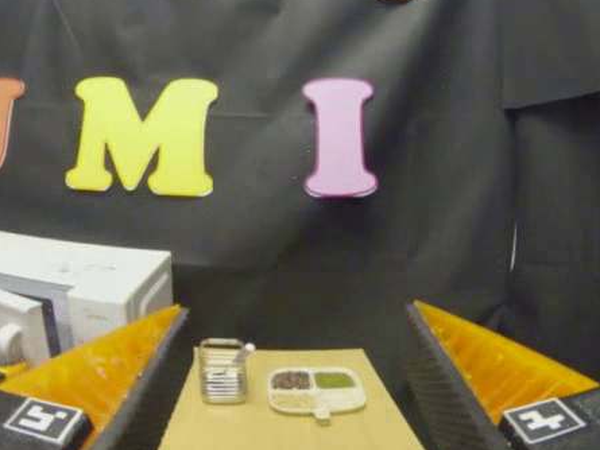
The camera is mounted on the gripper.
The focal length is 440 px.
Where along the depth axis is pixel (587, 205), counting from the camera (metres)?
0.73
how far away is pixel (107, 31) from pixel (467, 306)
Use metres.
1.17
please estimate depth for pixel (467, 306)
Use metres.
1.00
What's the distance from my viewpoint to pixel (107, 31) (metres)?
0.87
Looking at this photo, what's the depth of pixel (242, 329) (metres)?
0.98
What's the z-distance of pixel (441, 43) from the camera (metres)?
0.93
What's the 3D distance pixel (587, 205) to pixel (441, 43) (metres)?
0.56
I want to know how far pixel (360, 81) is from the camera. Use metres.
0.93
